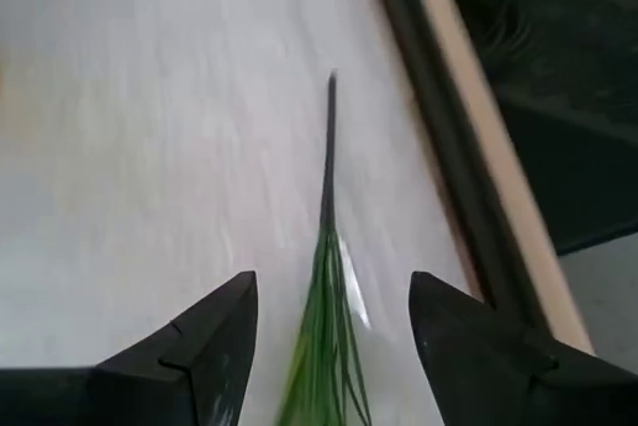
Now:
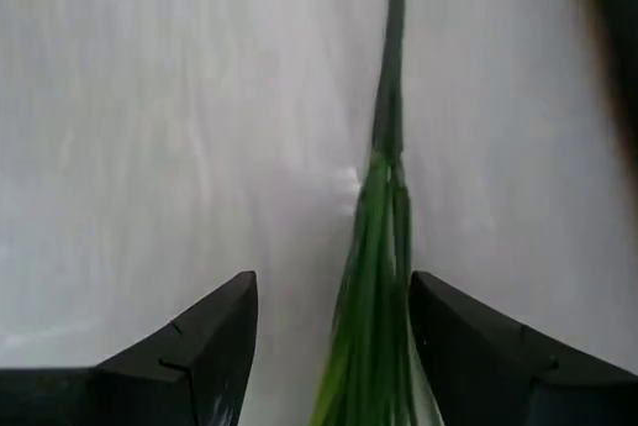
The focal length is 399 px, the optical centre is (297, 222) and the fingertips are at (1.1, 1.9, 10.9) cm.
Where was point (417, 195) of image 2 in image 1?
[348, 255]
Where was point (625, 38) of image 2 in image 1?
[446, 171]
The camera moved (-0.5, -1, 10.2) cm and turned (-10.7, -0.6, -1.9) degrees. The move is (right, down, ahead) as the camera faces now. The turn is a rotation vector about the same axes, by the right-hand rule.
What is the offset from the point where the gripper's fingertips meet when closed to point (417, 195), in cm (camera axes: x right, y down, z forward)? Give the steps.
Match in image 1: (348, 255)
Lens distortion: small
Without the rotation = (348, 255) rotated by (10.7, 0.6, 1.9) degrees = (352, 182)
Parallax in x = 352 - 417 = -65 px
Pixels from centre = 352 - 297 = 55 px
Depth = (focal length × move right - pixels from centre × move ahead) / parallax = (399 × (-0.5) - 55 × 10.2) / (-65) = (-199.5 - 561) / (-65) = -760.5 / (-65) = 11.7 cm
Right of the camera = (x - centre x) × depth / focal length = (417 - 297) × 11.7 / 399 = 3.5 cm
Down from the camera = (y - centre y) × depth / focal length = (195 - 222) × 11.7 / 399 = -0.8 cm
From the fingertips = (right, down, depth) - fingertips = (3.5, -0.8, 11.7) - (1.1, 1.9, 10.9) = (2.4, -2.7, 0.8) cm
Between the fingers? no
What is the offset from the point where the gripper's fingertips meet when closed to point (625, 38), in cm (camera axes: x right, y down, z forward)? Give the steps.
Match in image 1: (446, 171)
Lens distortion: small
Without the rotation = (446, 171) rotated by (10.7, 0.6, 1.9) degrees = (460, 98)
Parallax in x = 460 - 625 = -165 px
Pixels from centre = 460 - 297 = 163 px
Depth = (focal length × move right - pixels from centre × move ahead) / parallax = (399 × (-0.5) - 163 × 10.2) / (-165) = (-199.5 - 1662.6) / (-165) = -1862.1 / (-165) = 11.3 cm
Right of the camera = (x - centre x) × depth / focal length = (625 - 297) × 11.3 / 399 = 9.3 cm
Down from the camera = (y - centre y) × depth / focal length = (38 - 222) × 11.3 / 399 = -5.2 cm
From the fingertips = (right, down, depth) - fingertips = (9.3, -5.2, 11.3) - (1.1, 1.9, 10.9) = (8.2, -7.1, 0.4) cm
Between the fingers? no
